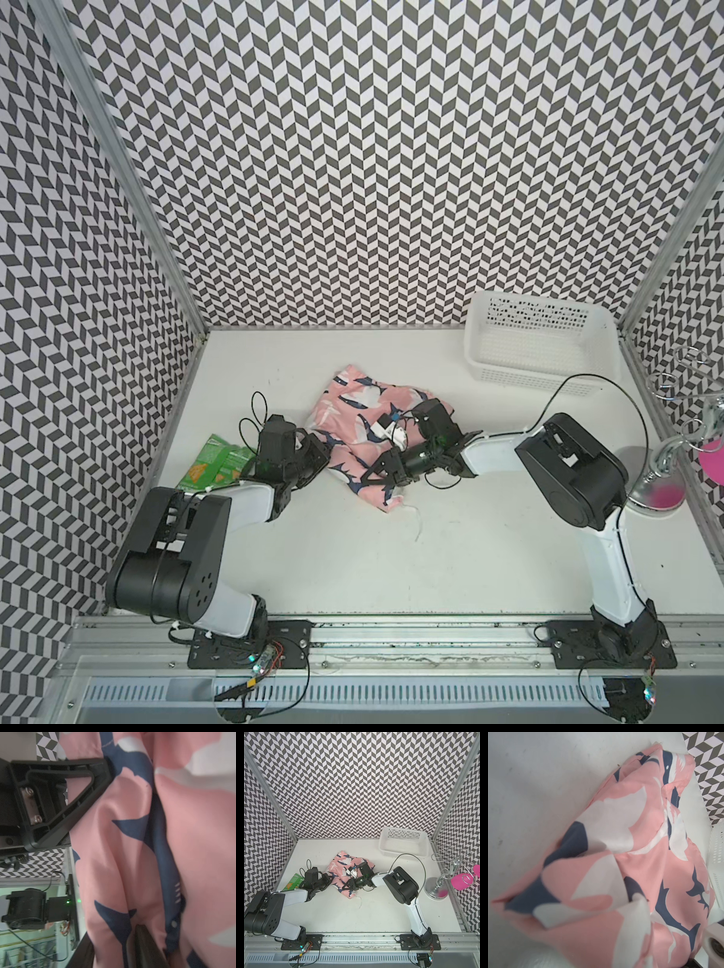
- farther from camera (point (x=59, y=821) vs the shorts near (x=206, y=834)): point (x=59, y=821)
- farther one between point (x=214, y=751) and point (x=22, y=901): point (x=22, y=901)
- point (x=19, y=813) range from camera: 98 mm
- point (x=118, y=932) distance to camera: 72 mm
- point (x=82, y=954) camera depth: 62 mm
